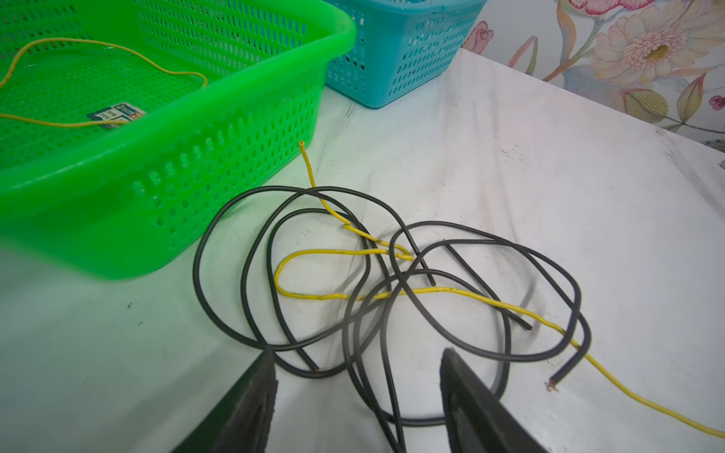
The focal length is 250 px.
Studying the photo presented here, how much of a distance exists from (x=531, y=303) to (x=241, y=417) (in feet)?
0.596

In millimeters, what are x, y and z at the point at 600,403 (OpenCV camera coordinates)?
(133, 94, 140)

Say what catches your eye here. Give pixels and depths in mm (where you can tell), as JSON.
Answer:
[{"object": "yellow cable", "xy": [332, 251]}, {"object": "black cables", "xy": [195, 275]}, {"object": "small card", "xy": [117, 112], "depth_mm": 237}]

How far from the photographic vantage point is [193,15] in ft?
0.866

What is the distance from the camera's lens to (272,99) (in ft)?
0.500

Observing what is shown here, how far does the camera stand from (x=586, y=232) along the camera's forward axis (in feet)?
0.725

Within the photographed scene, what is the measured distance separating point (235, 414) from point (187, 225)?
11.9cm

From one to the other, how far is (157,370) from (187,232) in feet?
0.229

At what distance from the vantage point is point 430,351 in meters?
0.146

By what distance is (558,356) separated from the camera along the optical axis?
15.2 centimetres

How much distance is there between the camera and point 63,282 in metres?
0.144

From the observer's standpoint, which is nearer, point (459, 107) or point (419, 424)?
point (419, 424)

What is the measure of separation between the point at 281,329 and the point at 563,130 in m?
0.404

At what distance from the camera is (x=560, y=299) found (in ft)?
0.580

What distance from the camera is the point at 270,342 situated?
13.9cm

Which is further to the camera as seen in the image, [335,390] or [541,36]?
[541,36]

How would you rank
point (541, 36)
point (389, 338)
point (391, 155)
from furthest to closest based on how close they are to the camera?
point (541, 36), point (391, 155), point (389, 338)

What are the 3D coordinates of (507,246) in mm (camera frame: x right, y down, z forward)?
(117, 19, 201)
